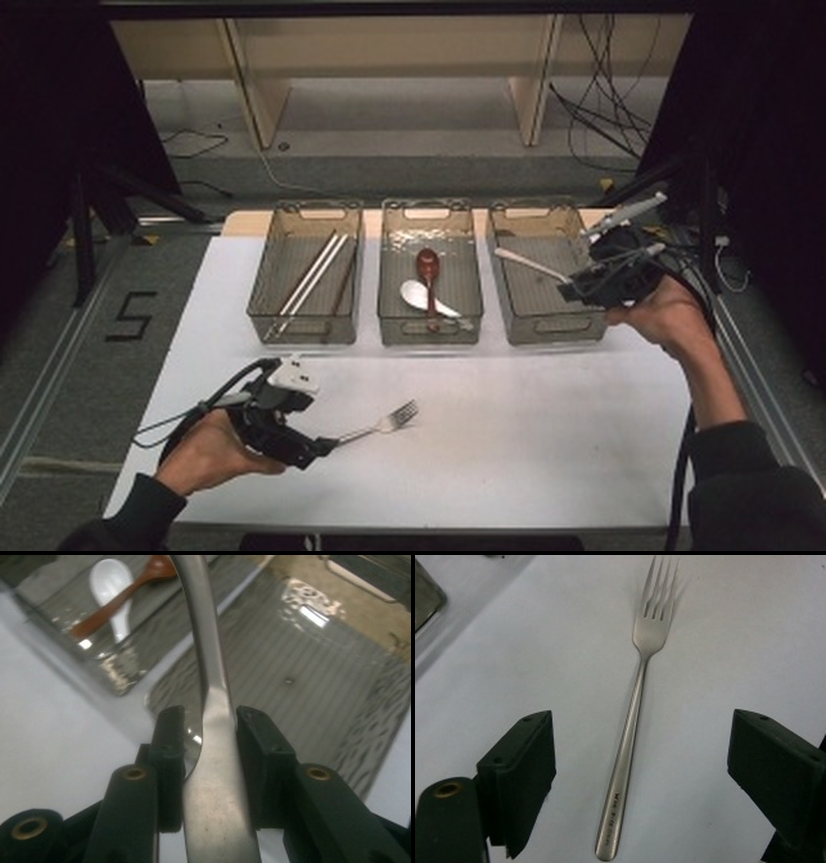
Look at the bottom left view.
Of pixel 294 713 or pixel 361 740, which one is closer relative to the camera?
pixel 361 740

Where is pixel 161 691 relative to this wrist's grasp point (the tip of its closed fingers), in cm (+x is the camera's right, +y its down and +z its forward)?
(-3.3, -1.9, 8.6)

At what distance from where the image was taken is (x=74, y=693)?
10.57 inches

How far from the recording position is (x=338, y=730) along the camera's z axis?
0.282 meters

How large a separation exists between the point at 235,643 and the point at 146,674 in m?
0.103

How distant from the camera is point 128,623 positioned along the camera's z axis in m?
0.299

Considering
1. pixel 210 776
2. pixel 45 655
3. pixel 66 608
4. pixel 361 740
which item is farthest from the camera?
pixel 66 608

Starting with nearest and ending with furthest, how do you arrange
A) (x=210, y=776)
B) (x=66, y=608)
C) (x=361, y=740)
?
(x=210, y=776), (x=361, y=740), (x=66, y=608)

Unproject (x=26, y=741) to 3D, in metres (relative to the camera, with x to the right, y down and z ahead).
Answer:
(-0.167, 0.031, 0.248)

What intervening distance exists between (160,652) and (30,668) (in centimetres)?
13.4

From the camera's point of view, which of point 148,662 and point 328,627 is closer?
point 148,662

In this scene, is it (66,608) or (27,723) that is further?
(66,608)

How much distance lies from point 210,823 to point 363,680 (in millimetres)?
290

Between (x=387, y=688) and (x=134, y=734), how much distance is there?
0.782 ft

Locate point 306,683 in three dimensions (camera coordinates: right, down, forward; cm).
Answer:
(10.3, -2.6, 29.5)

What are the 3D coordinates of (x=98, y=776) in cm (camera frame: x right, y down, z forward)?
(-9.6, 6.1, 24.4)

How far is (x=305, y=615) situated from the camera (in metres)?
0.326

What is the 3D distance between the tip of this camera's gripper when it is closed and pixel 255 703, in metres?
0.177

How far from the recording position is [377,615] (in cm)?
31.4

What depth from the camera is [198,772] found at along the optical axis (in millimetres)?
80

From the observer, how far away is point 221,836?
71 millimetres

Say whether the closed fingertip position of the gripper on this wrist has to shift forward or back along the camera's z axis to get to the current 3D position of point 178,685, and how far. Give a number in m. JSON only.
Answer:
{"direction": "forward", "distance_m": 0.094}

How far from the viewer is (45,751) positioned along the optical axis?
24.6 cm

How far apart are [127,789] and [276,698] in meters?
0.243

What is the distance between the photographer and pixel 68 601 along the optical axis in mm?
303

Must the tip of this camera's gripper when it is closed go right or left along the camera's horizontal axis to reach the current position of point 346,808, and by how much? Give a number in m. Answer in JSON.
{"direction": "right", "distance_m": 0.028}

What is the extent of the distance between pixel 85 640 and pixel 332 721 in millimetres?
266
